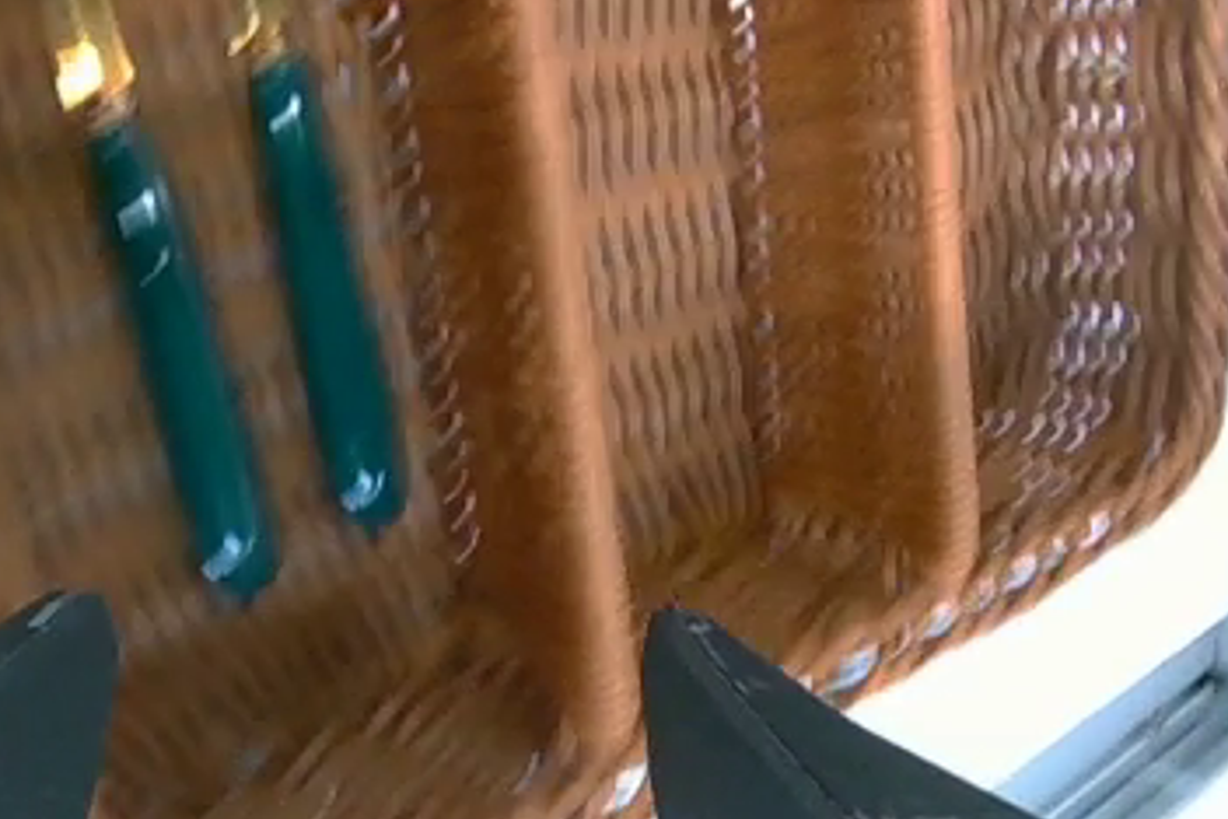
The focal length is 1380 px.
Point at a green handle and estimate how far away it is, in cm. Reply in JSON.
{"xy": [337, 344], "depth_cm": 23.6}
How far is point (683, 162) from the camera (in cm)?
27.9
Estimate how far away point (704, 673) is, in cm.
11.9
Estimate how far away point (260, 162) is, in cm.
22.7
